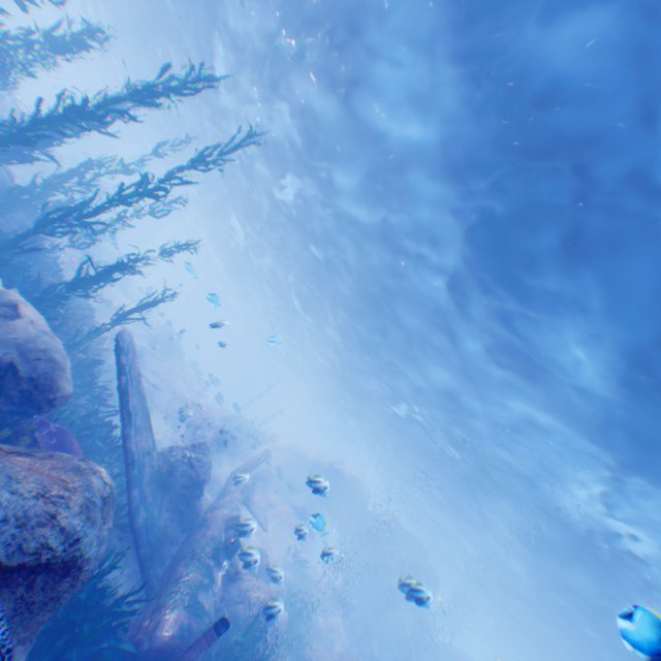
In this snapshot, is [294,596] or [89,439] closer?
[89,439]

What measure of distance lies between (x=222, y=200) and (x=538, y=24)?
90.8ft

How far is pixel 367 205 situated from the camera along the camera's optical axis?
14211mm

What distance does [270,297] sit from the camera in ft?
116

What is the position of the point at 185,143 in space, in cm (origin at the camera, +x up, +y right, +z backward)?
(818, -633, -1441)

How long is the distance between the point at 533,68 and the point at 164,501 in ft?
46.3

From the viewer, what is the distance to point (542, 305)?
33.4 feet

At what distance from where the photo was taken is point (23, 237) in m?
7.93

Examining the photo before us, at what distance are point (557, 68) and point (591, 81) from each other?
746 mm

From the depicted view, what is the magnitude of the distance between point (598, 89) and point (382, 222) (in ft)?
26.5

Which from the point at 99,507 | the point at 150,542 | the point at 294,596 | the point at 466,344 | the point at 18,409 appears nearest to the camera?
the point at 99,507

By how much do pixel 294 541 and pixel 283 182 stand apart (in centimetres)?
2198

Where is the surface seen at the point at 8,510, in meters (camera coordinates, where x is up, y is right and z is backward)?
(-1.57, -2.80, -2.88)

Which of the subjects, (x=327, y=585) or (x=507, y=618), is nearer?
(x=327, y=585)

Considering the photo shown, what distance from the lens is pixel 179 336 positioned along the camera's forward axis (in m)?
21.7

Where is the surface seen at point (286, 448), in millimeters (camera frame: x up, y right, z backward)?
(-10209, -3789, -28531)

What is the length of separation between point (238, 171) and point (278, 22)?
11897 mm

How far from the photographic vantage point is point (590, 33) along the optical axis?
20.6 feet

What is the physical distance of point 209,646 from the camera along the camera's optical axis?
7699 millimetres

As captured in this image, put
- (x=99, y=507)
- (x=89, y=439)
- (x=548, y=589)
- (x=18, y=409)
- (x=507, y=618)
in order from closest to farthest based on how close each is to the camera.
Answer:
(x=99, y=507)
(x=18, y=409)
(x=89, y=439)
(x=548, y=589)
(x=507, y=618)

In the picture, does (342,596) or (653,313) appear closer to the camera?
(653,313)

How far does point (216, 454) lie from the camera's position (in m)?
23.1

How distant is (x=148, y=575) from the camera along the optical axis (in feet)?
24.1
